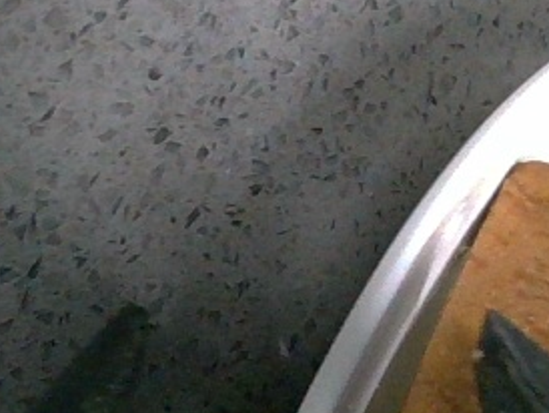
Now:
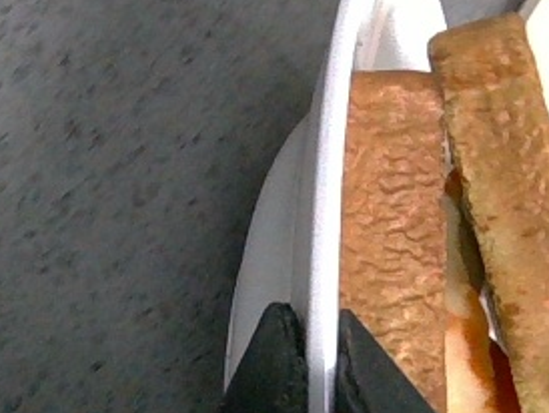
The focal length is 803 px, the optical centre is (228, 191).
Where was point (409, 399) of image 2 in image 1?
on the gripper
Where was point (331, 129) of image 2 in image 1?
moved
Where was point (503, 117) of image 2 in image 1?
moved
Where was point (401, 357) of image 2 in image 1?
moved
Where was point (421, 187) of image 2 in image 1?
moved
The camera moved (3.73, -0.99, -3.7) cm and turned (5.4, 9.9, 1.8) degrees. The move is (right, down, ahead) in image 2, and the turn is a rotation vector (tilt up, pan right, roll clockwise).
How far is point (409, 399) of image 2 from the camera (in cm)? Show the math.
In image 1: it moves with the camera, so can't triangulate
Depth by eye ≈ 8.1 cm
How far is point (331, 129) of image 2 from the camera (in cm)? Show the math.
In image 1: it moved, so can't triangulate
Depth by eye ≈ 10.0 cm
